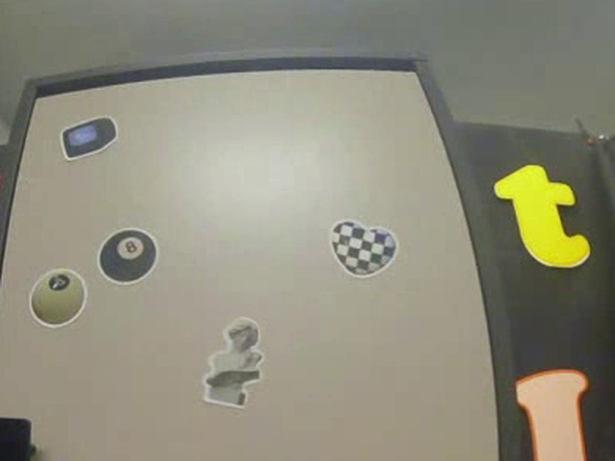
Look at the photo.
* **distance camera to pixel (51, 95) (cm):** 43.2
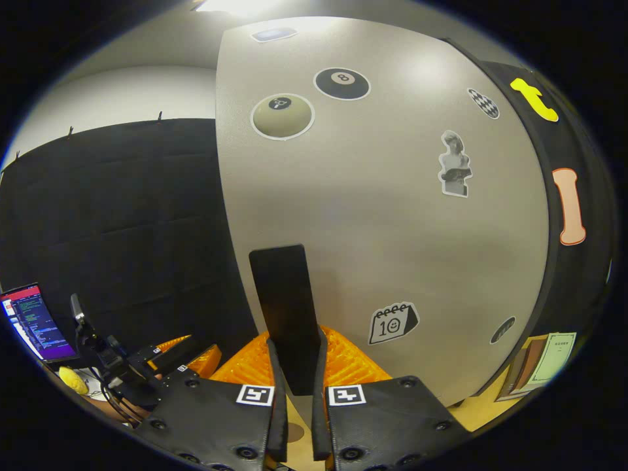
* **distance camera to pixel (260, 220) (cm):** 13.8
